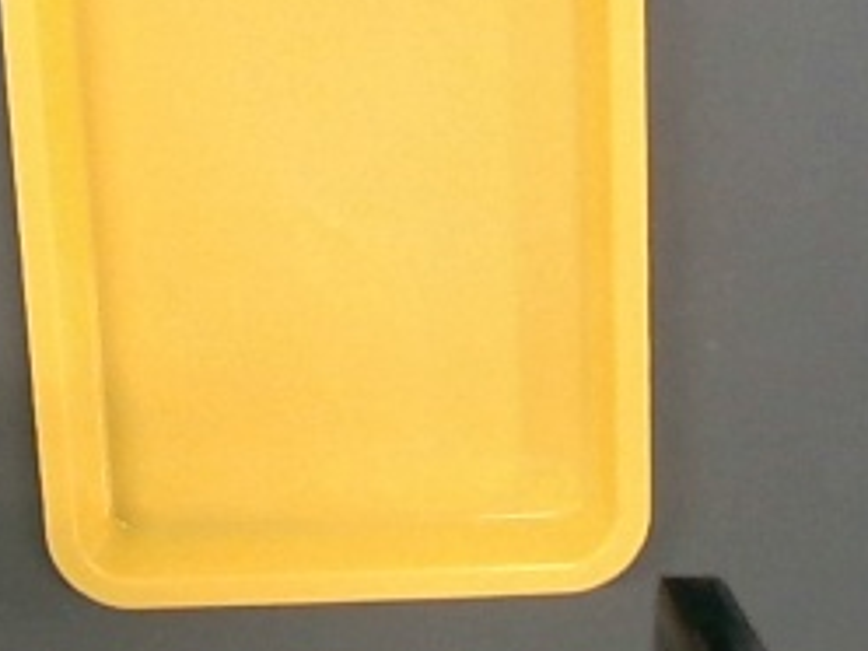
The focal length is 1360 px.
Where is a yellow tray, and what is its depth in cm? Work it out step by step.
Pixel: (330, 64)
Edges: (22, 230), (644, 200)
Span in the image = √((644 - 22)² + (230 - 200)²) = 623 px
Real span ≈ 26.4 cm
Distance from the camera = focal length × real span / span in the image = 1360 × 26.4 / 623 = 57.6 cm
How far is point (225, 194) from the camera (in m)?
0.60
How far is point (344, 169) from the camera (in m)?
0.60
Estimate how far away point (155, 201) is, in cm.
60.1
